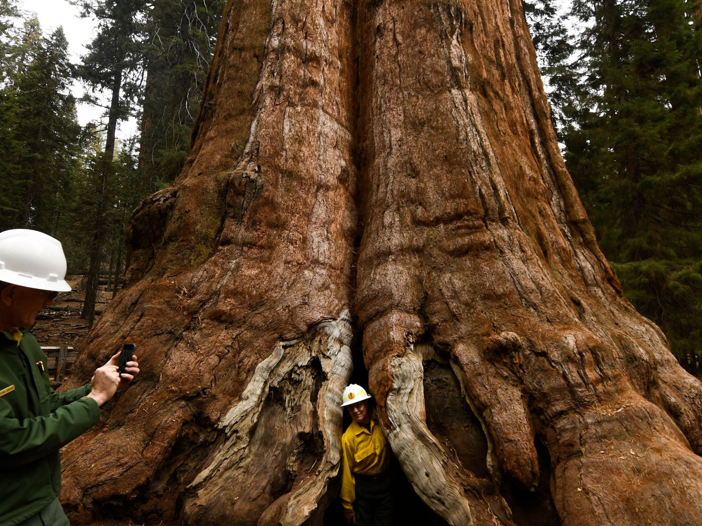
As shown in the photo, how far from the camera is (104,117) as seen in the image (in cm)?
3009

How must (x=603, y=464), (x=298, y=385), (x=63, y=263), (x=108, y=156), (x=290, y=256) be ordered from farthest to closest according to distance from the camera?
(x=108, y=156), (x=290, y=256), (x=298, y=385), (x=603, y=464), (x=63, y=263)

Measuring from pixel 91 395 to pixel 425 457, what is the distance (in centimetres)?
196

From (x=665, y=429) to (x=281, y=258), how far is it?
123 inches

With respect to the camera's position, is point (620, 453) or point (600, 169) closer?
point (620, 453)

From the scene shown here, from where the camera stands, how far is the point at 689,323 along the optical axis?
8.79 meters

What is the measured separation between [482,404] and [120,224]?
60.7 ft

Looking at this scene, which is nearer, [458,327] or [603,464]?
[603,464]

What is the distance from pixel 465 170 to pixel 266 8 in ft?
11.1

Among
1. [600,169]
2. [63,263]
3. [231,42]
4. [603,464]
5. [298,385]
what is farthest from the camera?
[600,169]

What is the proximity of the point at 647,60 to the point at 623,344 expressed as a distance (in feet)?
29.2

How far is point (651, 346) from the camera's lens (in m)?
3.90

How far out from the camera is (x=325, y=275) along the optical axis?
174 inches

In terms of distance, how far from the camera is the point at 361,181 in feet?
17.4

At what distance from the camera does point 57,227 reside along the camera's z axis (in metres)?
23.7

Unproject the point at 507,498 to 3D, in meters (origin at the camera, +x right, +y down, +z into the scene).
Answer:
(1.01, 1.52, 3.08)

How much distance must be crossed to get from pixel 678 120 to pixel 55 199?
77.6 feet

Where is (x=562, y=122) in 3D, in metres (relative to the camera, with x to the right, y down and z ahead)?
(6.00, -3.97, 13.61)

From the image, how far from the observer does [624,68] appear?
10327 millimetres

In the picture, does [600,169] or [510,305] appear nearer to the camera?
[510,305]

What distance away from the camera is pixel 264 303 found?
13.3ft

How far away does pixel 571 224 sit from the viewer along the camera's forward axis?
16.3ft

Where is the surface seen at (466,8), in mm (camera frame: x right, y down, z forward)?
(1314, -2879, 5536)
